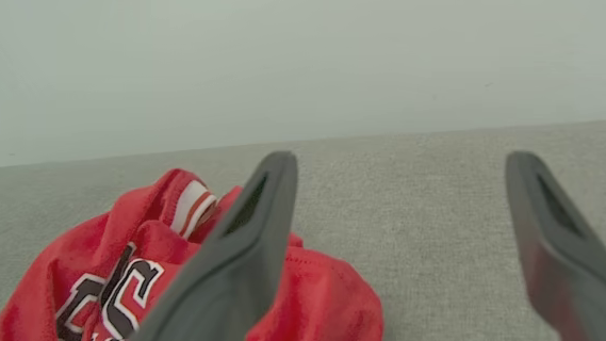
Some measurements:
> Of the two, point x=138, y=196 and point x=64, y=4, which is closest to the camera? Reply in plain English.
Point x=138, y=196 is closer to the camera.
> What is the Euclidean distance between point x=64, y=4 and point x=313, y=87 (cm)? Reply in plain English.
It comes to 36 cm.
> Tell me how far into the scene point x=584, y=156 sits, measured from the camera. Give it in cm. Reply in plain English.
38 cm or so.
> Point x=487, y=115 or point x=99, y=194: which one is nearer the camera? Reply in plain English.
Point x=99, y=194 is nearer the lens.
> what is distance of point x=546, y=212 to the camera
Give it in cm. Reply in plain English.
It's about 8 cm away.
